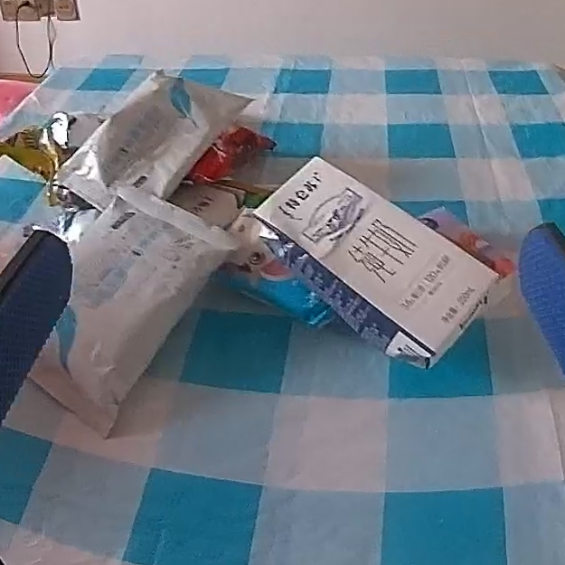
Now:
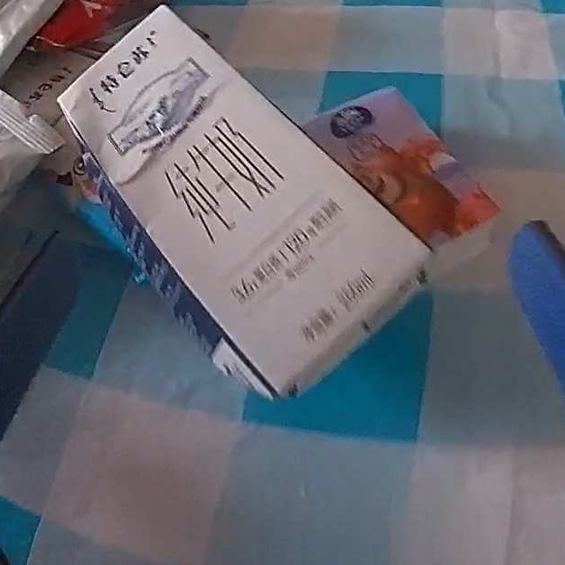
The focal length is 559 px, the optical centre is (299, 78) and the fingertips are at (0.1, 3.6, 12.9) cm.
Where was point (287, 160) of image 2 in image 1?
[418, 238]
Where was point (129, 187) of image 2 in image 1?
[327, 259]
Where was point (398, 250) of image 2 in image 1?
[483, 276]
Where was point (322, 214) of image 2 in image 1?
[442, 262]
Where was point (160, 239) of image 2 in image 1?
[353, 284]
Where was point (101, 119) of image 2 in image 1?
[293, 224]
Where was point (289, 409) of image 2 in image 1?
[415, 385]
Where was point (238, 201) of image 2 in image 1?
[394, 260]
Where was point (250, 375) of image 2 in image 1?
[416, 346]
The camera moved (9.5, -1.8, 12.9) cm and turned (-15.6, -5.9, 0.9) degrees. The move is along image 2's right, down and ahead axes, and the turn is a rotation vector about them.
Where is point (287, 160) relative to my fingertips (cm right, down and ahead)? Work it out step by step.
Same point in image 1: (418, 238)
Lens distortion: small
Corrected for the turn = (418, 238) rotated by (15.6, 5.9, -0.9) degrees = (475, 81)
Disparity in x = 475 - 287 = 188 px
Pixels from centre = 475 - 299 = 176 px
Depth = (focal length * move right - pixels from centre * move ahead) / disparity = (559 * 9.5 - 176 * 12.9) / 188 = (5310.5 - 2270.4) / 188 = 3040.1 / 188 = 16.2 cm
Right of the camera = (x - centre x) * depth / focal length = (287 - 299) * 16.2 / 559 = -0.3 cm
Down from the camera = (y - centre y) * depth / focal length = (160 - 78) * 16.2 / 559 = 2.4 cm
Offset = (right, down, depth) - fingertips = (-0.3, 2.4, 16.2) - (0.1, 3.6, 12.9) = (-0.4, -1.2, 3.3) cm
Is that point where the fingertips would close? no
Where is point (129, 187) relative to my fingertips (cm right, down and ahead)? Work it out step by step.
Same point in image 1: (327, 259)
Lens distortion: small
Corrected for the turn = (327, 259) rotated by (15.6, 5.9, -0.9) degrees = (384, 101)
Disparity in x = 384 - 129 = 255 px
Pixels from centre = 384 - 299 = 85 px
Depth = (focal length * move right - pixels from centre * move ahead) / disparity = (559 * 9.5 - 85 * 12.9) / 255 = (5310.5 - 1096.5) / 255 = 4214 / 255 = 16.5 cm
Right of the camera ≈ -5.3 cm
Down from the camera ≈ 3.4 cm
Offset = (right, down, depth) - fingertips = (-5.3, 3.4, 16.5) - (0.1, 3.6, 12.9) = (-5.4, -0.2, 3.6) cm
Is that point where the fingertips would close? no
